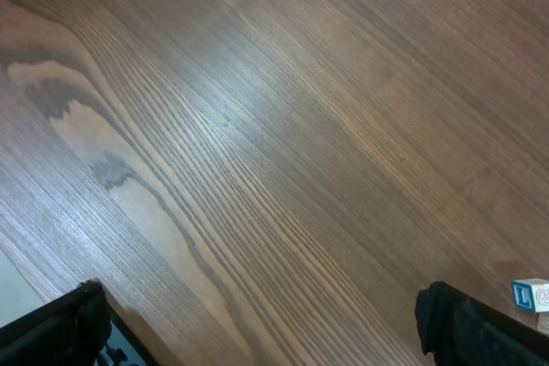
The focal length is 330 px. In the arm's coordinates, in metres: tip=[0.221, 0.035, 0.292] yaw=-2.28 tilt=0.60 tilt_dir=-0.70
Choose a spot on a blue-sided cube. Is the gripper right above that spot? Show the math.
Blue-sided cube: at (538, 295)
Going straight down, the gripper lands at: (268, 247)
Error right in the picture ≈ 0.296 m
Error up in the picture ≈ -0.049 m
Picture right, in the arm's axes = (cos(yaw), sin(yaw)) = (cos(-2.28), sin(-2.28)) = (-0.651, -0.759)
Picture up, in the arm's axes = (-sin(yaw), cos(yaw)) = (0.759, -0.651)
Move = error right × picture right + error up × picture up = 0.296 × (-0.651, -0.759) + (-0.049) × (0.759, -0.651) = (-0.230, -0.193) m
New position = tip + move = (0.221, 0.035) + (-0.230, -0.193) = (-0.009, -0.158) m
Length of the move = √((-0.230)² + (-0.193)²) = 0.300 m
Lined up (within 0.02 m)? 0.300 ≥ 0.02, so no
